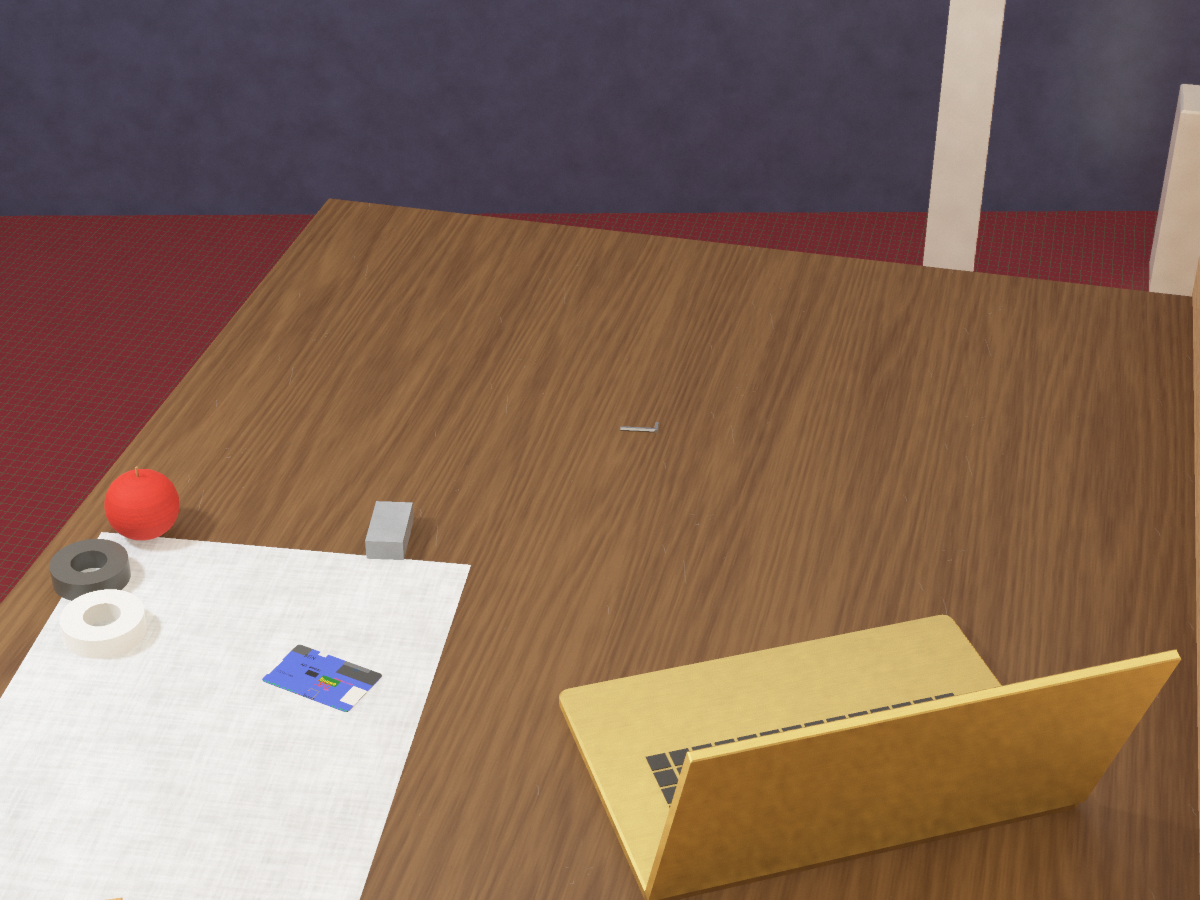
Prompt: Between the card located at (x=322, y=678) and the laptop located at (x=842, y=763), what's closest to the camera?
Response: The laptop.

Prompt: What's the straight distance from point (x=293, y=650) over to the card located at (x=322, y=678)?
Response: 0.05 m.

Prompt: What's the 3D distance the block located at (x=389, y=530) to the laptop located at (x=842, y=763)?
Response: 0.60 m.

Prompt: What is the distance between the camera and point (x=759, y=343)?
Response: 2.10 m.

